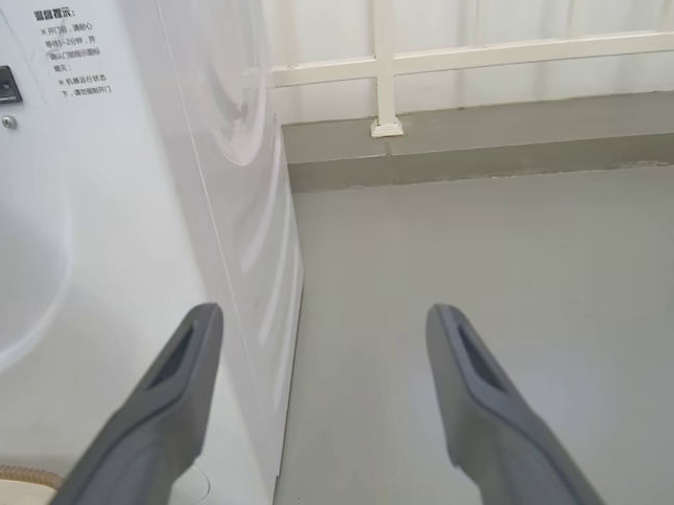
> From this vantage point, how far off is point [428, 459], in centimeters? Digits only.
57
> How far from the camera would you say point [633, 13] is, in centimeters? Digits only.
104
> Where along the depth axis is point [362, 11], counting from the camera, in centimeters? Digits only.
104
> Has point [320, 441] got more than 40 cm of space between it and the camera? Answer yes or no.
yes
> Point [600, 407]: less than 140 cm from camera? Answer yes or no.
yes
